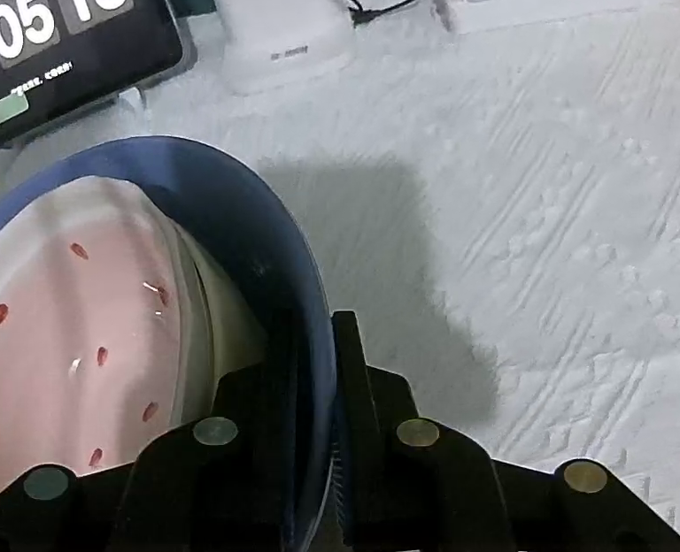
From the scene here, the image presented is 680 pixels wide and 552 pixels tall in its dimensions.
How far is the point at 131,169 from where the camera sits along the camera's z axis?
159 mm

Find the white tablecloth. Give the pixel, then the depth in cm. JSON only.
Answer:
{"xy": [664, 267], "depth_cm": 22.1}

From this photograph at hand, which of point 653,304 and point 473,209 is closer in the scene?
point 653,304

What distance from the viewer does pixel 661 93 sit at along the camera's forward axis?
275 mm

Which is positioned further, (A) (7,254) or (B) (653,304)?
(B) (653,304)

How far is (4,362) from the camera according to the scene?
162 mm

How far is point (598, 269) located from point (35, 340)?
0.232 metres

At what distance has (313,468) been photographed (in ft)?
0.322

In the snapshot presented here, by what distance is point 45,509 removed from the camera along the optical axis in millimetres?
67

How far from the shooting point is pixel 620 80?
0.290 meters

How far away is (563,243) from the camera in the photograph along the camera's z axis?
0.801 feet

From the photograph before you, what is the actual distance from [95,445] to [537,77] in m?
0.309

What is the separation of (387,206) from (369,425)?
0.205 m

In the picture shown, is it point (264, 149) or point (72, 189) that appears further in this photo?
point (264, 149)

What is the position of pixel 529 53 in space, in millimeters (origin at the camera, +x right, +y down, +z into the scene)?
(127, -141, 323)

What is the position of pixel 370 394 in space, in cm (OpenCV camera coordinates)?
(0.6, 2.1, 9.7)

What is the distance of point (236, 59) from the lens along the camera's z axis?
0.381 m

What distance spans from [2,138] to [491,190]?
0.385 meters
